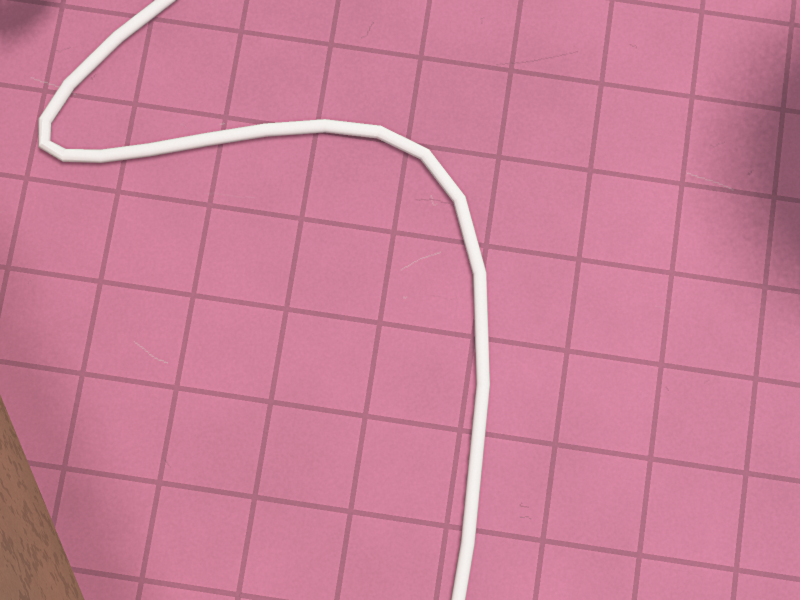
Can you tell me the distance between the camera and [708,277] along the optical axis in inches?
13.26

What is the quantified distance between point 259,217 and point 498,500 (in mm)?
85

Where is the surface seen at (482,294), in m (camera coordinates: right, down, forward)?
(0.019, -0.001, 0.332)

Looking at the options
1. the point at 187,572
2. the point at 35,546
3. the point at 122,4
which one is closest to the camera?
the point at 35,546

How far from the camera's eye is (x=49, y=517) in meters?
0.323

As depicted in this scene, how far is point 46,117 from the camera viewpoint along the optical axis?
340mm

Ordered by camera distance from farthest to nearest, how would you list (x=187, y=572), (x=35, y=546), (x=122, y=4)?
(x=122, y=4) → (x=187, y=572) → (x=35, y=546)

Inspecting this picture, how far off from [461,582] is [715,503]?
5.9 cm

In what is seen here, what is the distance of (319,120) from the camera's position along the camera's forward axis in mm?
341

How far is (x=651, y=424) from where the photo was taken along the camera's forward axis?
1.082 ft

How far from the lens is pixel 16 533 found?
11.23 inches

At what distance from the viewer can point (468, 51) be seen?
34.7cm

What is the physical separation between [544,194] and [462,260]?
0.025 meters

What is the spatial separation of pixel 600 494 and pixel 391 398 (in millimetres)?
51

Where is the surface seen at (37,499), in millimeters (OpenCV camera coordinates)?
(-79, 43, 319)

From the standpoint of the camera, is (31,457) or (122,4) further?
(122,4)

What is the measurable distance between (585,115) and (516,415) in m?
0.073

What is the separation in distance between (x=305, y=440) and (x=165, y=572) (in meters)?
0.042

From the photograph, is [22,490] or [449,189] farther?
[449,189]

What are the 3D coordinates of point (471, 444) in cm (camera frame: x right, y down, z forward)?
(1.6, 3.2, 32.6)

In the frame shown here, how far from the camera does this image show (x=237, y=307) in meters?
0.334

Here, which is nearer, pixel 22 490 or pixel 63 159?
pixel 22 490

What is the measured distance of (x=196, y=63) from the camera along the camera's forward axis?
0.346 meters
